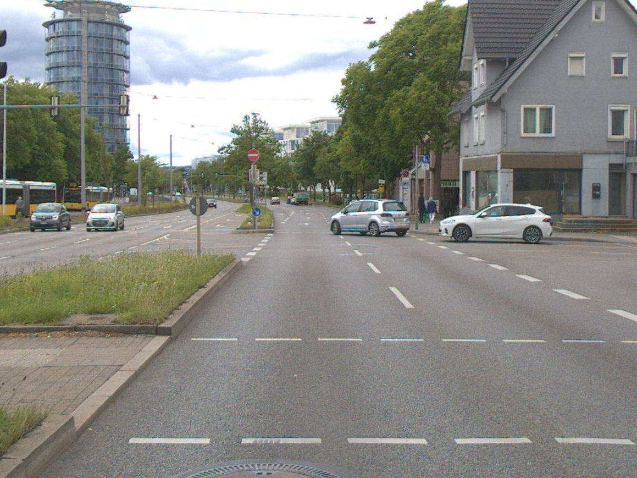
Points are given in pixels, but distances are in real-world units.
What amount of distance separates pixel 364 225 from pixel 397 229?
1.53 m

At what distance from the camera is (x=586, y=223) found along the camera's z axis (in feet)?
139

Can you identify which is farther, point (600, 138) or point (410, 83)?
point (410, 83)

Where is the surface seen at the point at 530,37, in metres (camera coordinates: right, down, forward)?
(11.28, -10.27, 46.78)

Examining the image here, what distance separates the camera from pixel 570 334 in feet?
34.4

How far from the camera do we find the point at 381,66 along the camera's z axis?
60546 millimetres

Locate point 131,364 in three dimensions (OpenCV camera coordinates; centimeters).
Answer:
(-167, 107, 802)

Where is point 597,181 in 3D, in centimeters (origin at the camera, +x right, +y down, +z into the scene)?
(1386, -272, 4369)

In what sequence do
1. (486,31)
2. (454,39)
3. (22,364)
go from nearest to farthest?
1. (22,364)
2. (486,31)
3. (454,39)

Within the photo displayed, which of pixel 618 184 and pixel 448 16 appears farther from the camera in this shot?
pixel 448 16

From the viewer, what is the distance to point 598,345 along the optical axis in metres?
9.77

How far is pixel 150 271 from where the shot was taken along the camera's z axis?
14.1 meters

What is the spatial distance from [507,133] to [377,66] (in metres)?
19.6

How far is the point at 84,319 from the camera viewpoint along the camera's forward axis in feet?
33.4

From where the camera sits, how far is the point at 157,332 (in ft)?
32.2

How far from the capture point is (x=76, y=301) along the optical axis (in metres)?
11.3

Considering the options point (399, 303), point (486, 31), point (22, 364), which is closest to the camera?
point (22, 364)

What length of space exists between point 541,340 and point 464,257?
1473 centimetres

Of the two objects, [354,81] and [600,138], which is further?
[354,81]

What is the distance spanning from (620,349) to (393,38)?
53973mm

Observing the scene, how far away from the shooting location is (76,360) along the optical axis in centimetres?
832

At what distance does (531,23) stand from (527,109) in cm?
616

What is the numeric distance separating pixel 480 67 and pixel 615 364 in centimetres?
4166
